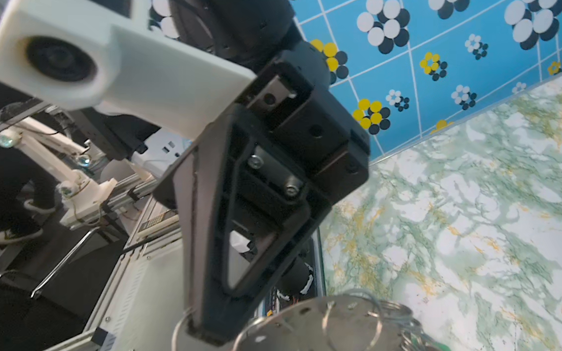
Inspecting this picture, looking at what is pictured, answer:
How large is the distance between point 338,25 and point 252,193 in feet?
2.004

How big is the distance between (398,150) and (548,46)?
1.394 ft

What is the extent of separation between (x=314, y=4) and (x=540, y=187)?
527 mm

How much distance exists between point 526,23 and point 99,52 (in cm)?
83.7

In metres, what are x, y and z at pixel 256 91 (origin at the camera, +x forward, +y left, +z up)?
(0.171, 0.009, 0.039)

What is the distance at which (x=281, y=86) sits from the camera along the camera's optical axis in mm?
160

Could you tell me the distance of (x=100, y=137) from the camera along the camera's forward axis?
1.516 ft

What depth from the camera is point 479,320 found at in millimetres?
399

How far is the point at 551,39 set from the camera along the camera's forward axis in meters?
0.654

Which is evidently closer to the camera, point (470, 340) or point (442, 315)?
point (470, 340)

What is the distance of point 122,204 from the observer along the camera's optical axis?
1.336m

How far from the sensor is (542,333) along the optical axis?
13.58 inches

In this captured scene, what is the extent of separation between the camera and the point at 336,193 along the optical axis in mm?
170

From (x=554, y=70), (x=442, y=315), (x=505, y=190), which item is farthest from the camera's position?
(x=554, y=70)

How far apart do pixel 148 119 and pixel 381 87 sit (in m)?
0.653

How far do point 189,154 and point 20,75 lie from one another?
0.060 meters

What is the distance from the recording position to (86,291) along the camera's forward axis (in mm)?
1749

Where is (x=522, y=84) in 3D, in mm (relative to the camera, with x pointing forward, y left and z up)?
(714, -595, 214)

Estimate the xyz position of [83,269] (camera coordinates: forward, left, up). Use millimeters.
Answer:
(1921, 917, -434)

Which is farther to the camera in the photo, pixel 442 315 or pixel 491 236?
pixel 491 236

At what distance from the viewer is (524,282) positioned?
395 millimetres

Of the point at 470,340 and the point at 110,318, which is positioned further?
the point at 110,318

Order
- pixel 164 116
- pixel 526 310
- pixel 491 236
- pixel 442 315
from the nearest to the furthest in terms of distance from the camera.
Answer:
1. pixel 164 116
2. pixel 526 310
3. pixel 442 315
4. pixel 491 236
